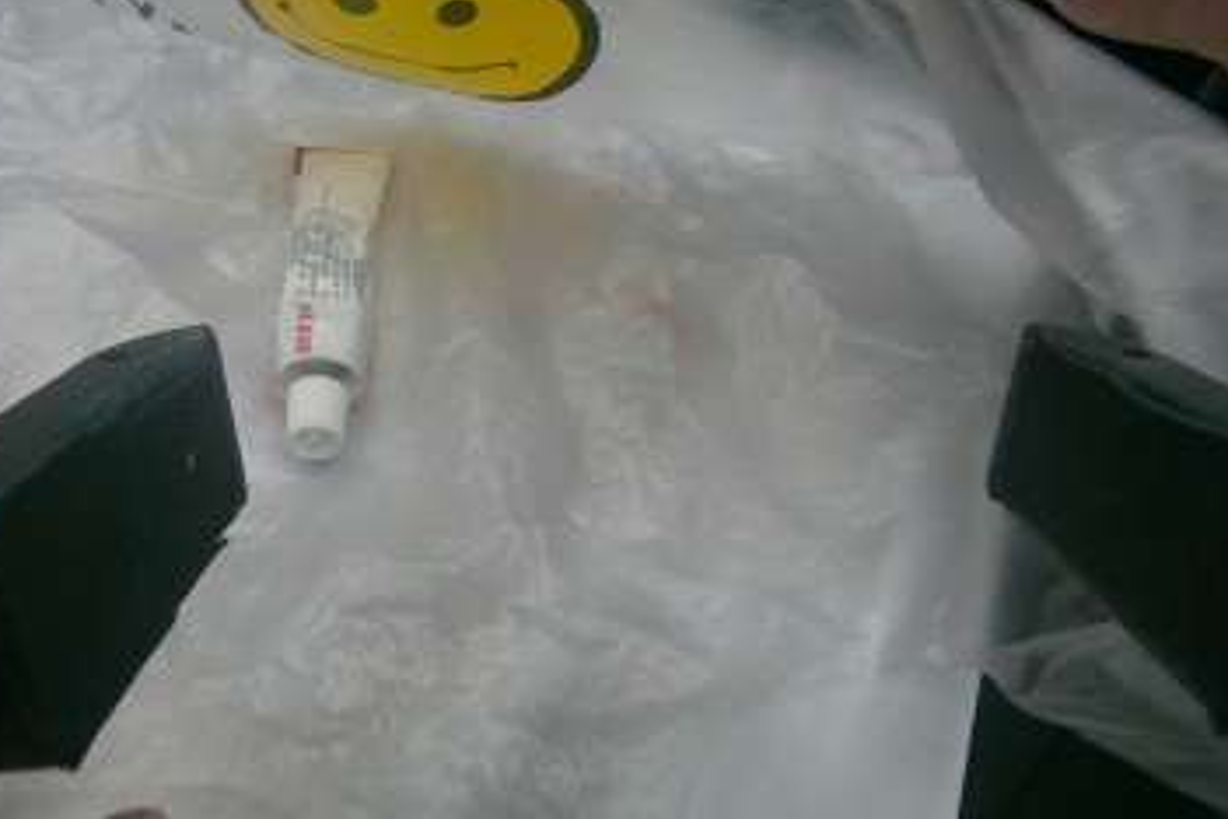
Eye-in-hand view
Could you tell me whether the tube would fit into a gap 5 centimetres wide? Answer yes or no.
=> yes
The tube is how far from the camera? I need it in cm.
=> 20.6 centimetres
